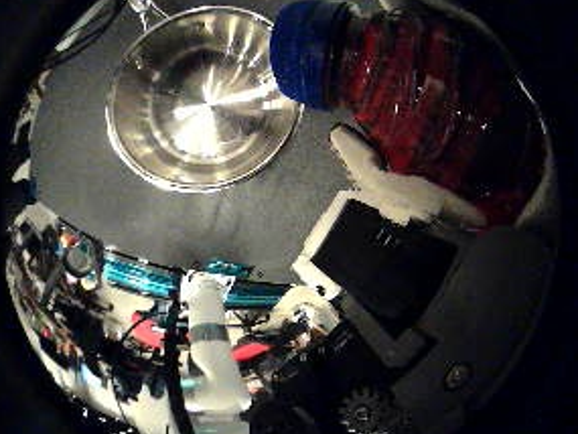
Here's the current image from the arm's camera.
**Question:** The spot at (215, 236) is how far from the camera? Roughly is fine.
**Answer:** 24 centimetres

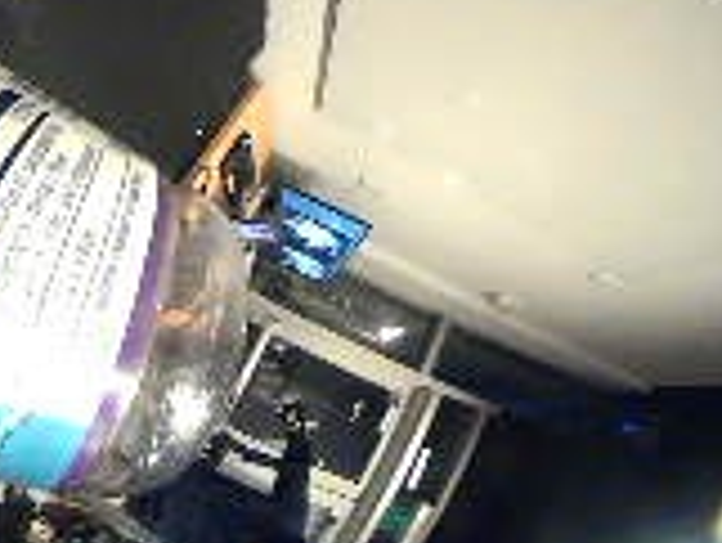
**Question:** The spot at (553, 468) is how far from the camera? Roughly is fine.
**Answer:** 336 centimetres

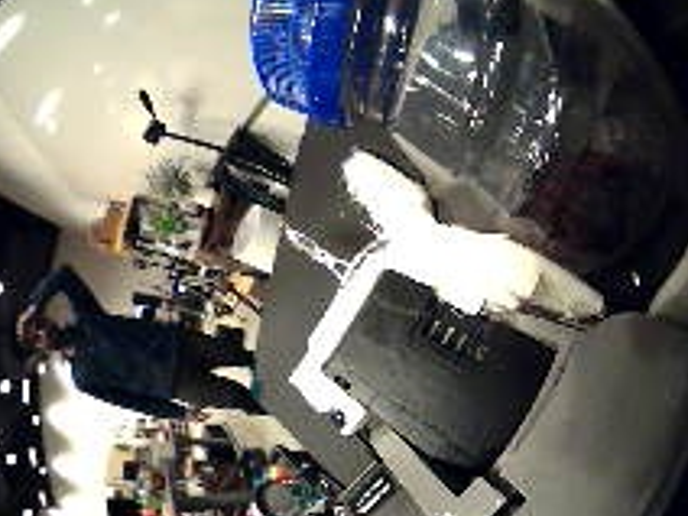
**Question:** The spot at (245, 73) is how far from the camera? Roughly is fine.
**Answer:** 65 centimetres

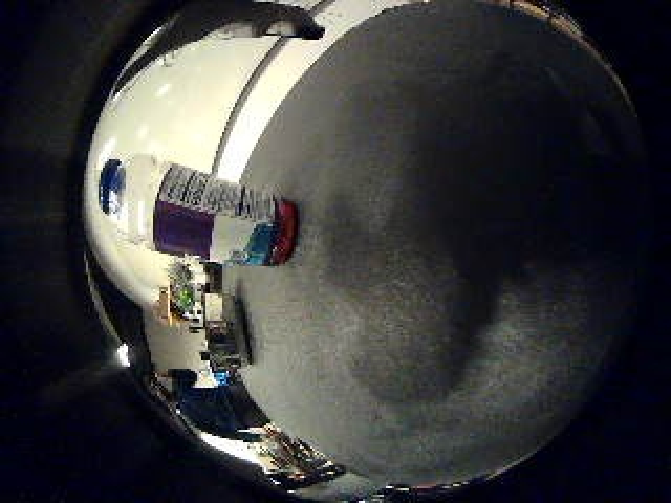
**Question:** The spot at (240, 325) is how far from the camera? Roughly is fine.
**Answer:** 20 centimetres

